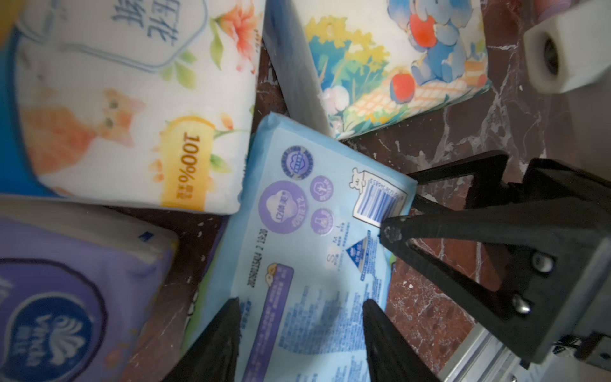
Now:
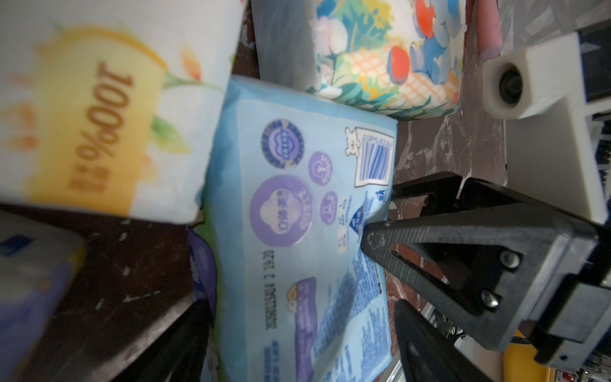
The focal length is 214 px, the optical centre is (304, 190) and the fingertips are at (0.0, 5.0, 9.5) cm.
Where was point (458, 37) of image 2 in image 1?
[471, 22]
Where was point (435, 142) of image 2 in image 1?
[484, 127]
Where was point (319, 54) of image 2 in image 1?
[329, 114]
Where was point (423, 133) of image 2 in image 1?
[463, 121]
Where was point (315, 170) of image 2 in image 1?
[316, 188]
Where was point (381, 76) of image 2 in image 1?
[387, 105]
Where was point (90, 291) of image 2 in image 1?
[183, 271]
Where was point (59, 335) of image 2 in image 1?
[168, 297]
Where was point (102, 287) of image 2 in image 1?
[189, 269]
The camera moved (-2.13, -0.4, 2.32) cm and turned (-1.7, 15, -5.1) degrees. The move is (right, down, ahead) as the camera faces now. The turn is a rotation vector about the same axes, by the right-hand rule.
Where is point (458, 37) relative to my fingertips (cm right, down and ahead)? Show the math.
Match in image 1: (471, 22)
Lens distortion: small
Without the rotation = (471, 22) rotated by (1.7, -15, 5.1) degrees = (409, 50)
Shift in x = 409 − 458 = -49 px
Pixels from centre = 409 − 304 = 105 px
Depth = (focal length × move right − pixels from centre × move ahead) / shift = (214 × (-2.13) − 105 × 2.32) / (-49) = (-455.82 − 243.6) / (-49) = -699.42 / (-49) = 14.3 cm
Right of the camera ≈ 10.4 cm
Down from the camera ≈ -9.6 cm
From the fingertips = (right, down, depth) − fingertips = (10.4, -9.6, 14.3) − (0.0, 5.0, 9.5) = (10.4, -14.6, 4.8) cm
If I closed now, would that point be between the fingertips? no
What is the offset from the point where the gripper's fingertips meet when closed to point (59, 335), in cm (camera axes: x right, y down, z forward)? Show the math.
Match in image 1: (168, 297)
Lens distortion: small
Without the rotation = (168, 297) rotated by (1.7, -15, 5.1) degrees = (62, 297)
Shift in y = 297 − 335 = -38 px
Pixels from centre = 297 − 190 = 107 px
Depth = (focal length × move down − pixels from centre × move ahead) / shift = (214 × (-0.4) − 107 × 2.32) / (-38) = (-85.6 − 248.24) / (-38) = -333.84 / (-38) = 8.8 cm
Right of the camera ≈ -10.1 cm
Down from the camera ≈ 5.6 cm
From the fingertips = (right, down, depth) − fingertips = (-10.1, 5.6, 8.8) − (0.0, 5.0, 9.5) = (-10.1, 0.6, -0.7) cm
If I closed now, would that point be between the fingertips? no
